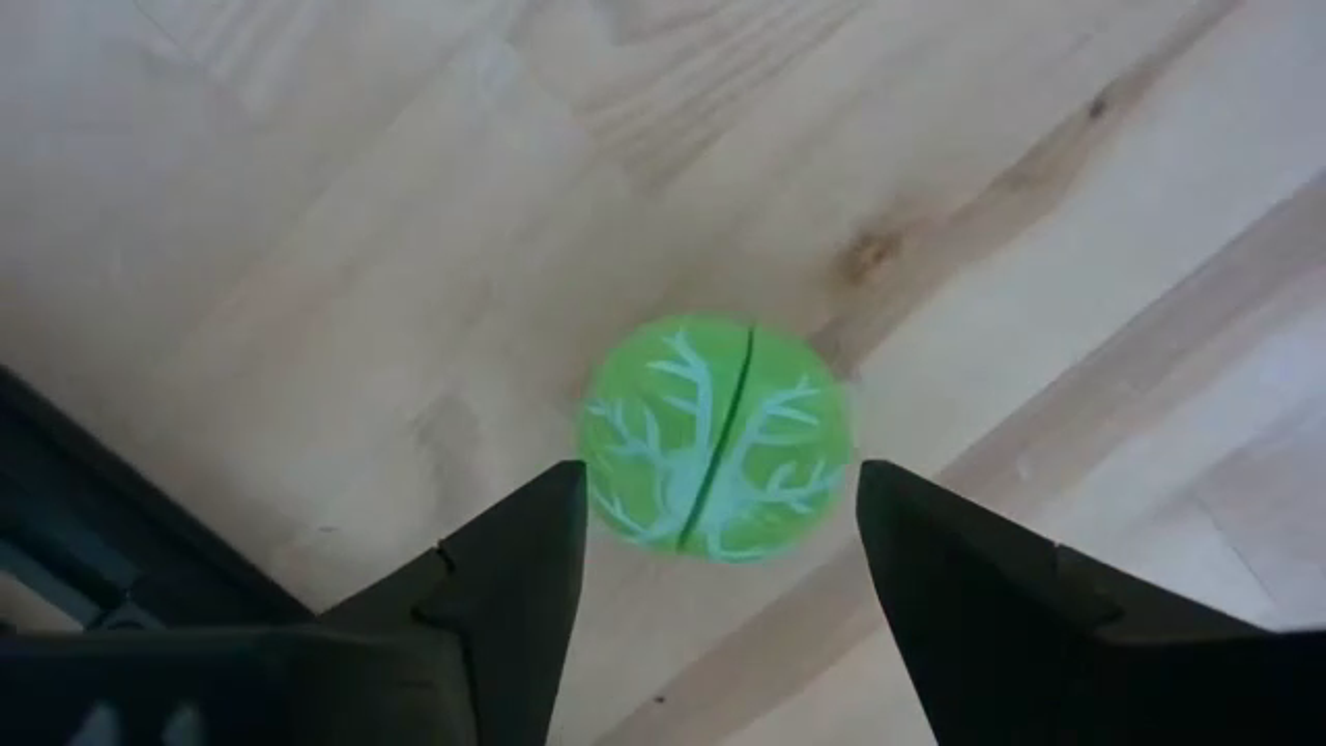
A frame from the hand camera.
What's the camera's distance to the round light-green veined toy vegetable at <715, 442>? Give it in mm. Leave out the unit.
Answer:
123
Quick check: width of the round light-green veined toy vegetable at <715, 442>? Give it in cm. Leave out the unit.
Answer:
5.3
